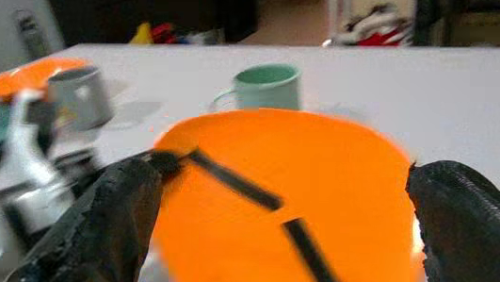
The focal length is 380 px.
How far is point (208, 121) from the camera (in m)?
0.341
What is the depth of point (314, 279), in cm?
24.5
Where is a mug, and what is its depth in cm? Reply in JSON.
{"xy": [77, 91], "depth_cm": 55.4}
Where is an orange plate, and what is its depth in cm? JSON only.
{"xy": [12, 81], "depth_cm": 72.6}
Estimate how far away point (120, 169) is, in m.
0.086
